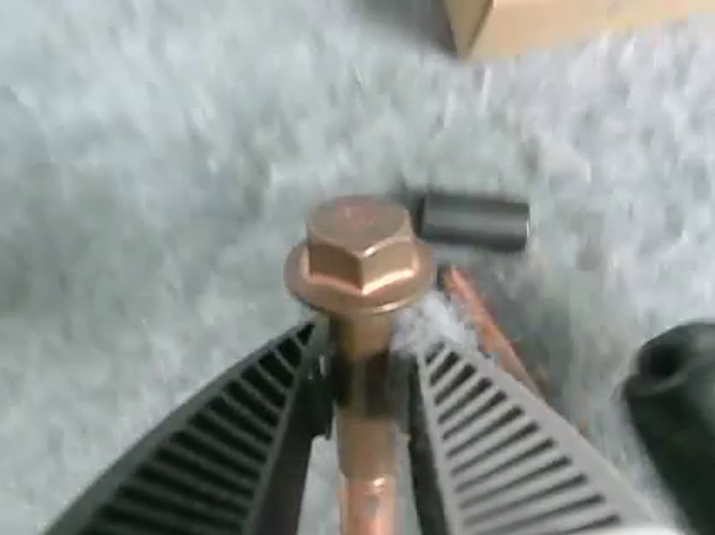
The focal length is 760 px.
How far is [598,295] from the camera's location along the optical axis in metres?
0.254

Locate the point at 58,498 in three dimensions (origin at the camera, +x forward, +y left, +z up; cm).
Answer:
(24.7, 9.2, -7.1)

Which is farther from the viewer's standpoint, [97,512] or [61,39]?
[61,39]

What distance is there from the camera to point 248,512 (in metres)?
0.092

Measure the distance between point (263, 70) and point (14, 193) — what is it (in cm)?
9.1

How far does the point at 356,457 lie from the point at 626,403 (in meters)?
0.105

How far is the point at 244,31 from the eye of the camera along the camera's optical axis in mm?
260

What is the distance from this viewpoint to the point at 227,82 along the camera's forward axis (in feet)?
0.849

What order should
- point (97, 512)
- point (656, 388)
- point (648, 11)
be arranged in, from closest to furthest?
point (97, 512)
point (656, 388)
point (648, 11)

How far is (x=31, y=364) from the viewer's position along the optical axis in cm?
24.9

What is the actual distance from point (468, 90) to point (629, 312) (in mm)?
93

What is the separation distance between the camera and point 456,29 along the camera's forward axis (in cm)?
25.6

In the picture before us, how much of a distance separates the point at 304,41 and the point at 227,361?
111 millimetres

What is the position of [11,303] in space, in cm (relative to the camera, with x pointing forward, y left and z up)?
(25.1, 11.0, -1.1)

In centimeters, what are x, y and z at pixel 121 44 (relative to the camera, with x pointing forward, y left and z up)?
(25.9, 8.0, 7.6)

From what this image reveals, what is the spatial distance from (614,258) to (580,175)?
30 millimetres

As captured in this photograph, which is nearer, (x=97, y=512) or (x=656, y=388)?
(x=97, y=512)

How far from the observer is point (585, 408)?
0.821ft

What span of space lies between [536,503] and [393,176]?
179 millimetres

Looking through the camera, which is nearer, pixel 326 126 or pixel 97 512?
pixel 97 512

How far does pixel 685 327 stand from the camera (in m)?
0.198

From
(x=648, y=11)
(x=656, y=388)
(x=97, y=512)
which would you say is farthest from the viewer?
(x=648, y=11)

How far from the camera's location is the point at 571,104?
259 millimetres
